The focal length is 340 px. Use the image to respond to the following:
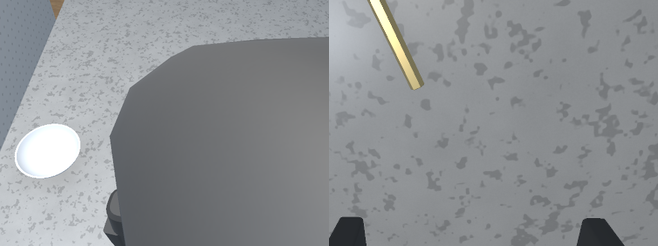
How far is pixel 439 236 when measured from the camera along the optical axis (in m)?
0.208

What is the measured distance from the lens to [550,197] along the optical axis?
8.06 inches

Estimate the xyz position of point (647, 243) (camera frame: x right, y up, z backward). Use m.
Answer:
(0.098, -0.078, -0.226)

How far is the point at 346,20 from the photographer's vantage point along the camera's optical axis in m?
0.154

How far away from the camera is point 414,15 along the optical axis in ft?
0.514

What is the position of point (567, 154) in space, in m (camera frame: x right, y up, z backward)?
(0.041, -0.018, -0.195)

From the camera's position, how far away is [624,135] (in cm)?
19.4

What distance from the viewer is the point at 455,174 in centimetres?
19.2

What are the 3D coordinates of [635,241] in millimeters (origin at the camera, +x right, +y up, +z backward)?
(90, -76, -225)

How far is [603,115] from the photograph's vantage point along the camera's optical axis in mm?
188

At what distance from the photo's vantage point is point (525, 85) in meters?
0.176

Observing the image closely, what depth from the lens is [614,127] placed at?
0.627 ft
